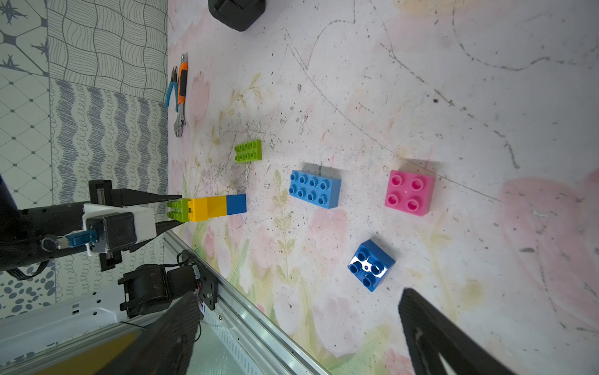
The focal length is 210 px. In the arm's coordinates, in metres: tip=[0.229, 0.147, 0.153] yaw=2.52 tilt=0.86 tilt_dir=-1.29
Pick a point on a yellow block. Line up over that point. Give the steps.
Yellow block: pixel (211, 205)
Spot straight below the gripper: (399, 243)
Gap right in the picture: about -0.255 m
Gap up in the picture: about 0.023 m
Picture right, in the arm's axes = (cos(yaw), sin(yaw)) = (cos(2.52), sin(2.52)) = (-0.813, 0.582)
Picture up, in the arm's axes = (-sin(yaw), cos(yaw)) = (-0.582, -0.813)
Move = gap right * picture right + gap up * picture up = -0.255 * (-0.813, 0.582) + 0.023 * (-0.582, -0.813) = (0.194, -0.167) m
Target = tip + move = (0.229, 0.147) + (0.194, -0.167) = (0.423, -0.020) m
Distance to move = sqrt(0.194^2 + (-0.167)^2) = 0.256 m
Lined up already (within 0.02 m)? 0.256 >= 0.02, so no
